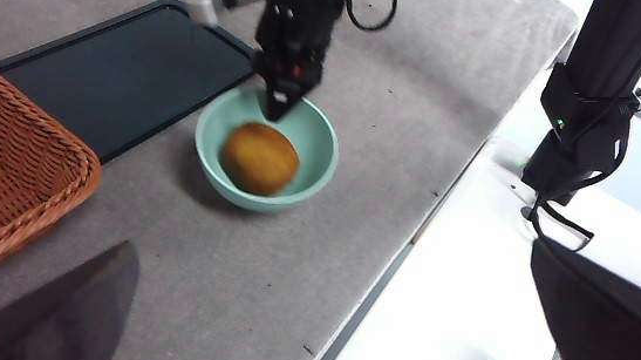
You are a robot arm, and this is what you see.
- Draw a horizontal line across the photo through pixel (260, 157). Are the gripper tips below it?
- Yes.
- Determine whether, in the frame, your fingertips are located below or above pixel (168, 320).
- In the frame, the fingertips are above pixel (168, 320).
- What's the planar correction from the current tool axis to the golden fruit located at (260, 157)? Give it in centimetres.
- Go 6.8 cm left and 12.0 cm down.
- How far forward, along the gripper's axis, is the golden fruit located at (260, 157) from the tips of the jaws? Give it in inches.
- Approx. 12.7 in.
